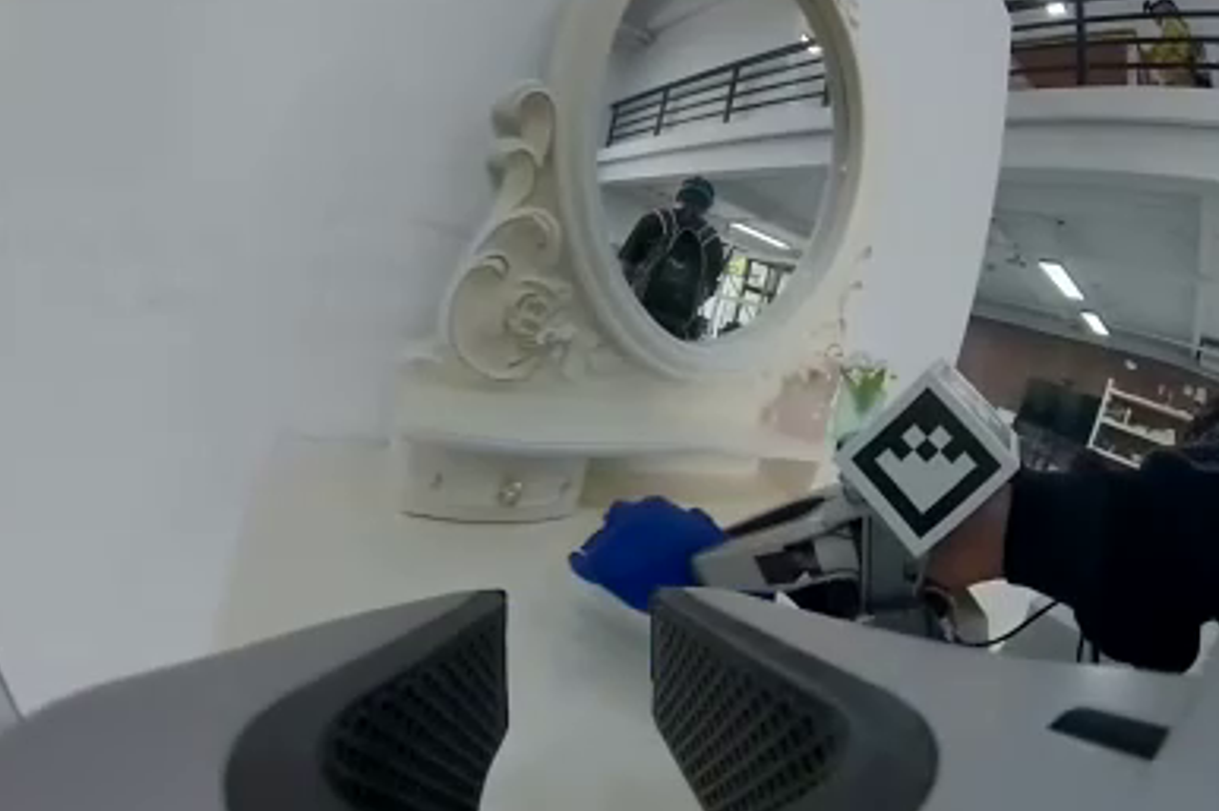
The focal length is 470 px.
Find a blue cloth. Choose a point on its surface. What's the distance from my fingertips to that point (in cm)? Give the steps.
Where the fingertips would meet: pixel (622, 576), depth ≈ 11.0 cm
Blue cloth: pixel (648, 538), depth ≈ 30.1 cm
Forward = object depth − fingertip depth = 30.1 − 11.0 = 19.1 cm
Right of the fingertips ≈ 3.1 cm
Down from the fingertips ≈ 6.6 cm
Straight-line distance = √(forward² + right² + down²) = √(19.1² + 3.1² + 6.6²) = 20.4 cm
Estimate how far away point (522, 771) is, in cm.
20.0
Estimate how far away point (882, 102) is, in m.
0.67
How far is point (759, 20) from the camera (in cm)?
58.6
